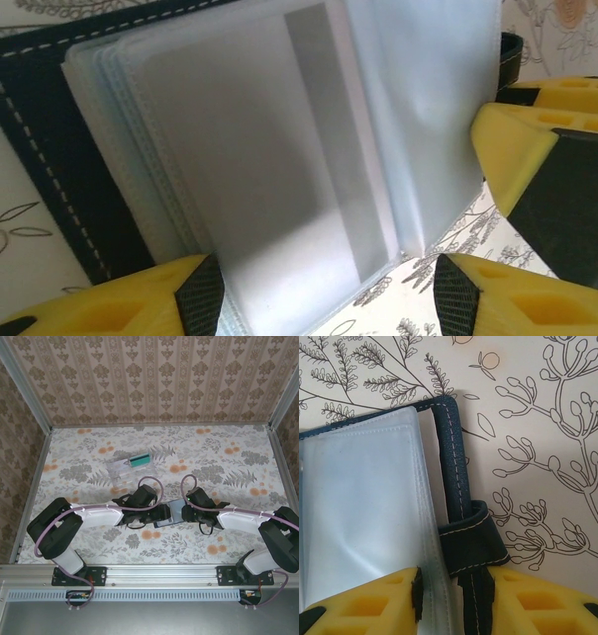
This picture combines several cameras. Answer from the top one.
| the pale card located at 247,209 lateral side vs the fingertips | left |
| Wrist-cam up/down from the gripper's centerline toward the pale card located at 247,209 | up |
